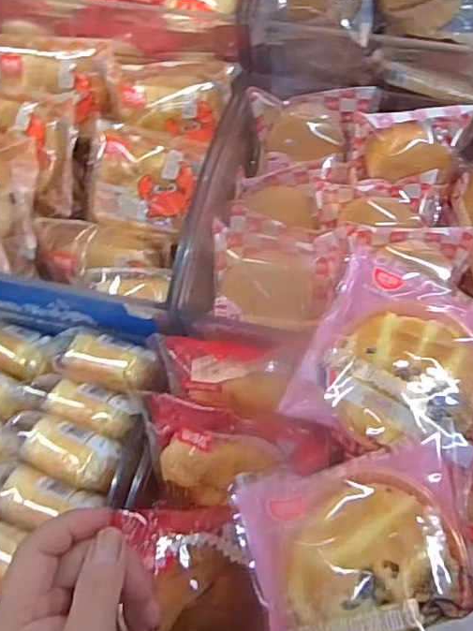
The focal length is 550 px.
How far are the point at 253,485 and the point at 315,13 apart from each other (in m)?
0.37

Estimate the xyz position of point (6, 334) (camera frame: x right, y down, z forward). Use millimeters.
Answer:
(-204, 13, 528)

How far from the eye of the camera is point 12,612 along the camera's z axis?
0.29m

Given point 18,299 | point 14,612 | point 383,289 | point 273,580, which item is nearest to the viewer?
point 14,612

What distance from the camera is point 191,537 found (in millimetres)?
412

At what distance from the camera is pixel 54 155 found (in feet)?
1.77

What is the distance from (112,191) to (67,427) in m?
0.21

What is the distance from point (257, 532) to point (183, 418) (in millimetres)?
115

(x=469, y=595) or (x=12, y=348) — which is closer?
(x=469, y=595)

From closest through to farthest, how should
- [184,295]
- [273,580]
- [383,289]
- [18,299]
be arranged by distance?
[273,580] < [383,289] < [184,295] < [18,299]

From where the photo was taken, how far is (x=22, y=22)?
0.56 meters

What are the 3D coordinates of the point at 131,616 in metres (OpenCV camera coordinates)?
(-0.052, 0.153, 0.318)

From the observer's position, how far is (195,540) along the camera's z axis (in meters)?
0.41

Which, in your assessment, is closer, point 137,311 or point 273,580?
point 273,580

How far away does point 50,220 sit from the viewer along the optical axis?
555 mm

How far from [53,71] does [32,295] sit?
21.9 centimetres

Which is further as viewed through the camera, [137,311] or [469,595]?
[137,311]

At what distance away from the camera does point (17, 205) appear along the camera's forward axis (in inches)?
20.09

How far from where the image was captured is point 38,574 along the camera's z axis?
30.6cm

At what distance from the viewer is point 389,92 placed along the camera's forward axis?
18.99 inches

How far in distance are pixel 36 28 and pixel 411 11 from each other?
38.6 centimetres

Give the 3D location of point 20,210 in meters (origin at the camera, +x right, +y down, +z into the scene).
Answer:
(-0.194, -0.098, 0.514)

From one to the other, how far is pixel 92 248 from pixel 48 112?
141 mm
